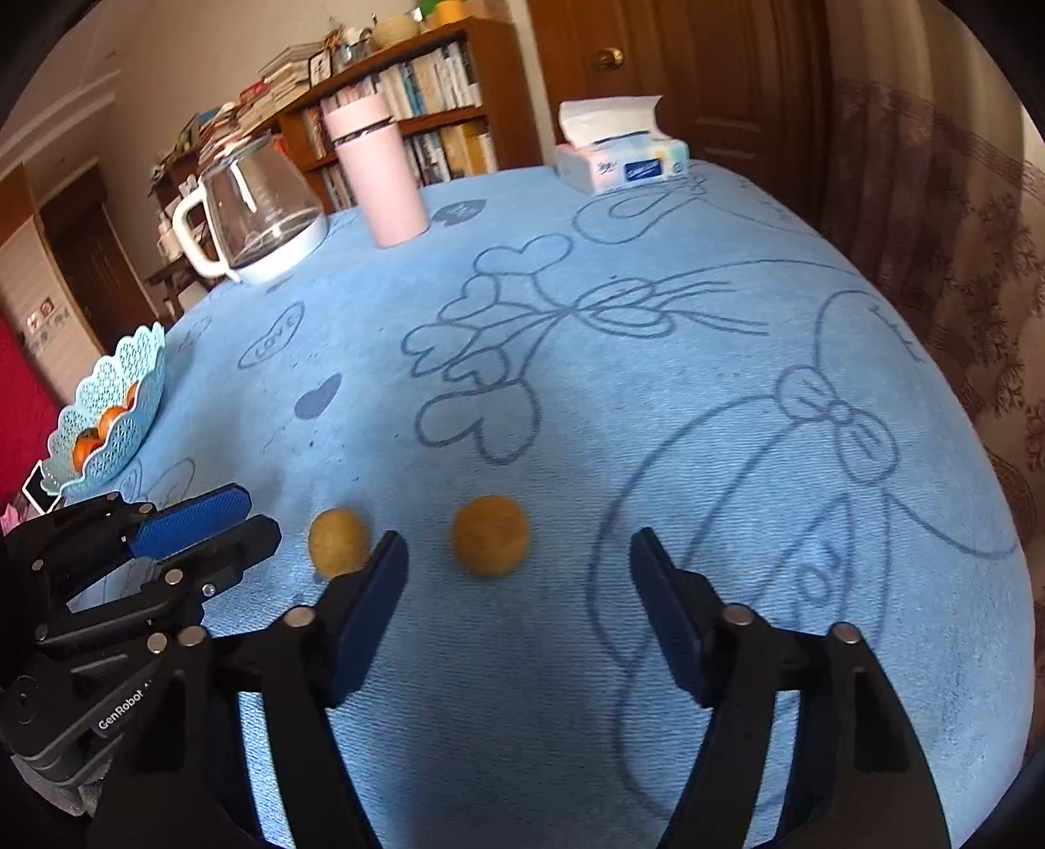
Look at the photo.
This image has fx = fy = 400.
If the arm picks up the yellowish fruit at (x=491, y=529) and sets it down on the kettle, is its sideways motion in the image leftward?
Yes
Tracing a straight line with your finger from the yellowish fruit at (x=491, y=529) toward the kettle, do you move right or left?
Left
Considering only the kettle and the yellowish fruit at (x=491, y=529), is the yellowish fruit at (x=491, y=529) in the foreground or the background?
The foreground
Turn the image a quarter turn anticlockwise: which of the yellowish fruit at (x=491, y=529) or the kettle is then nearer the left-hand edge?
The kettle
